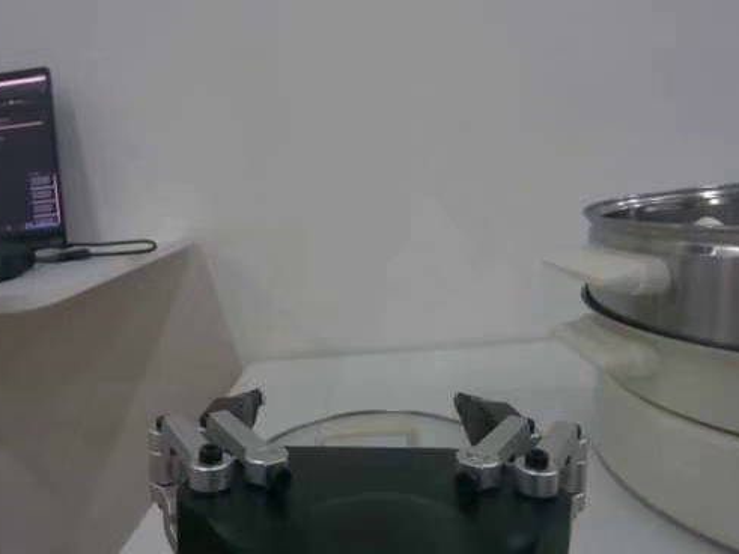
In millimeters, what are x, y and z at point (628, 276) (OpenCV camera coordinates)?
(169, 0, 333)

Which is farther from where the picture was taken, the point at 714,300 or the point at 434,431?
the point at 434,431

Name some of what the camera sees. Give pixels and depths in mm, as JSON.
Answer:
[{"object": "steamer", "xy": [715, 271], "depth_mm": 308}]

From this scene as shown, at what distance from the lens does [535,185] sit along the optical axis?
0.691 m

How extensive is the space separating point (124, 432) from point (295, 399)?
0.397 m

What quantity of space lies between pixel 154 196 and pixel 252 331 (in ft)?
0.832

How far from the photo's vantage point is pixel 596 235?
0.402 metres

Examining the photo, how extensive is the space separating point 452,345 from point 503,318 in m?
0.083

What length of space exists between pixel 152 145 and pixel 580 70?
1.977 feet

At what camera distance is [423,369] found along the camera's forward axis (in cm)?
66.7

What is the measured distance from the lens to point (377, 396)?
60.8cm

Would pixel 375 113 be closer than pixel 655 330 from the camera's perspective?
No

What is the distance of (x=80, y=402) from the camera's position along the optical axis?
31.95 inches

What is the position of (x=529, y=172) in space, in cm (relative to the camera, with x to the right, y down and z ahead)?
(21.6, -14.2, 68.7)

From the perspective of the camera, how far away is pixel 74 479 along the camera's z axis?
84.5cm

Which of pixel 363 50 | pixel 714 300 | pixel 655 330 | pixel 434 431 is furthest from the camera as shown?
pixel 363 50

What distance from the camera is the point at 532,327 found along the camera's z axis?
0.728 meters

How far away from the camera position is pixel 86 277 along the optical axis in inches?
18.31
